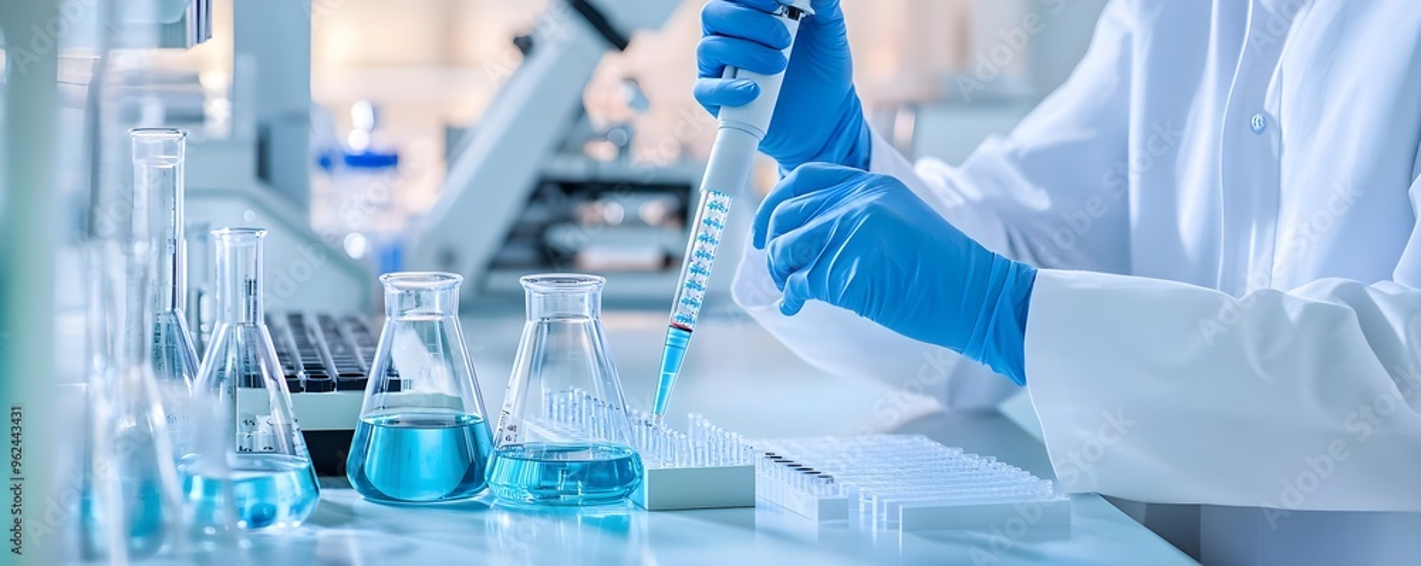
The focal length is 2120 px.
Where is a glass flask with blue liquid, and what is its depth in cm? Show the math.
Position in the image: (246, 410)
Edges: (235, 228), (252, 529)
Apparent size = √((252 − 235)² + (529 − 228)²) = 301 px
Actual size ≈ 15.6 cm
Depth = focal length × actual size / apparent size = 2120 × 15.6 / 301 = 109.9 cm
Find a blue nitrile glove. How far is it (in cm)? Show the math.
Position in the image: (894, 263)
Edges: (766, 201), (1025, 329)
Apparent size = √((1025 − 766)² + (329 − 201)²) = 289 px
Actual size ≈ 17.2 cm
Depth = focal length × actual size / apparent size = 2120 × 17.2 / 289 = 126.2 cm
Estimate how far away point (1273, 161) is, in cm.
142.6
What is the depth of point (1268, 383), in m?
1.192
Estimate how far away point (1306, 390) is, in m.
1.194
